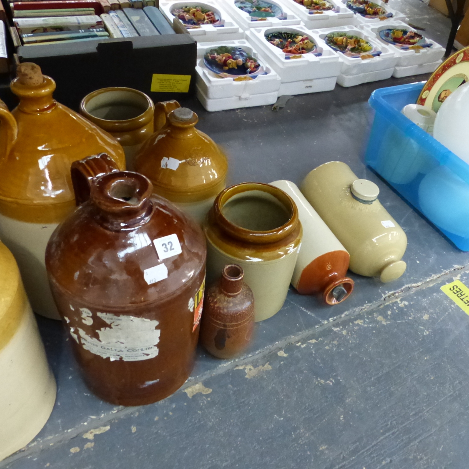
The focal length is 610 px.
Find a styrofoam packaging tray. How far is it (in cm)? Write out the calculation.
Pixel: (300, 62)
Opposite edges: (248, 36), (339, 72)
Size in the image = √((339 − 248)² + (72 − 36)²) = 98 px
Physical size ≈ 25.0 cm
Depth = focal length × physical size ÷ size in the image = 610 × 25.0 ÷ 98 = 155.6 cm
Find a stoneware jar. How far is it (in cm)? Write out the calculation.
Pixel: (129, 289)
Opposite edges: (118, 171), (141, 404)
Size in the image = √((141 − 118)² + (404 − 171)²) = 234 px
Physical size ≈ 30.2 cm
Depth = focal length × physical size ÷ size in the image = 610 × 30.2 ÷ 234 = 78.7 cm
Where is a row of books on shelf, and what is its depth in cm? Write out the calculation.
Pixel: (88, 25)
Opposite edges: (11, 30), (168, 21)
Size in the image = √((168 − 11)² + (30 − 21)²) = 157 px
Physical size ≈ 36.1 cm
Depth = focal length × physical size ÷ size in the image = 610 × 36.1 ÷ 157 = 140.3 cm
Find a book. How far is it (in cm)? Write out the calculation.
Pixel: (56, 23)
Opposite edges: (15, 26), (103, 23)
Size in the image = √((103 − 15)² + (26 − 23)²) = 88 px
Physical size ≈ 19.6 cm
Depth = focal length × physical size ÷ size in the image = 610 × 19.6 ÷ 88 = 135.9 cm
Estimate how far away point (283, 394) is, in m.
0.982
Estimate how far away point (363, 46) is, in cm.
166.5
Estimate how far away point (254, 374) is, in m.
0.998
